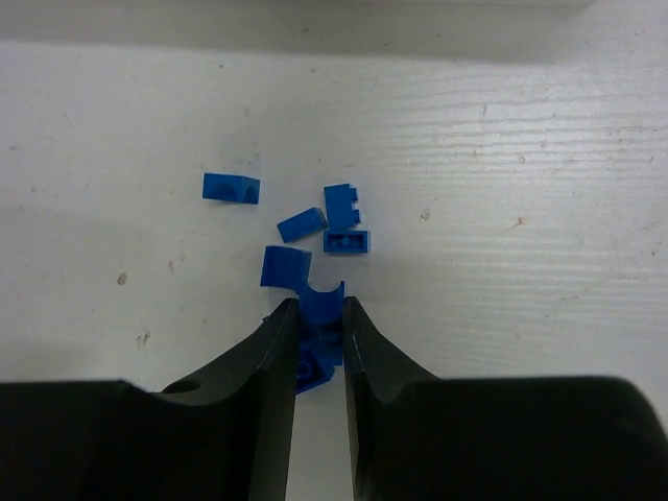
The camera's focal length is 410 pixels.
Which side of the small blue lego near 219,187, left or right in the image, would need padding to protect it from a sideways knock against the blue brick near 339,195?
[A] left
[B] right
B
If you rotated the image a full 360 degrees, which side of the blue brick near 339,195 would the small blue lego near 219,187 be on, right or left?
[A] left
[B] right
A
